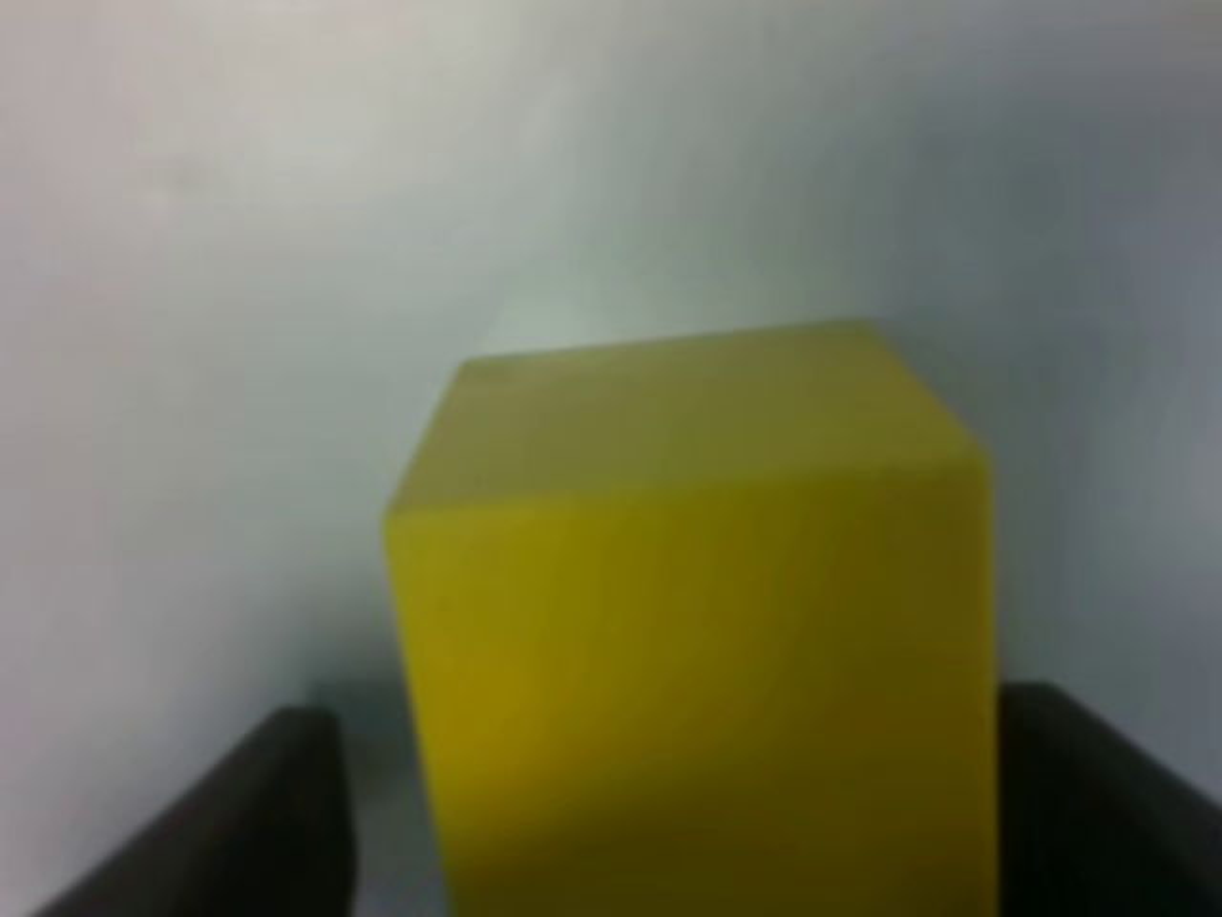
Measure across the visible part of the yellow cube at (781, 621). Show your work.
True size ~ 4.3 cm
Endpoints: (402, 625), (990, 619)
Size in the image = sqrt((990 - 402)**2 + (625 - 619)**2) = 588 px
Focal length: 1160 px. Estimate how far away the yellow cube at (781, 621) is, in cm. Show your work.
Depth = focal length * true size / size in the image = 1160 * 4.3 / 588 = 8.5 cm
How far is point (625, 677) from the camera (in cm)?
8.6
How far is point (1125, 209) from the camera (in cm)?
10.7
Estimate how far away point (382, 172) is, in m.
0.105
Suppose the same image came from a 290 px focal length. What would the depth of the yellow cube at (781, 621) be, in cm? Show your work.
Depth = focal length * true size / size in the image = 290 * 4.3 / 588 = 2.1 cm
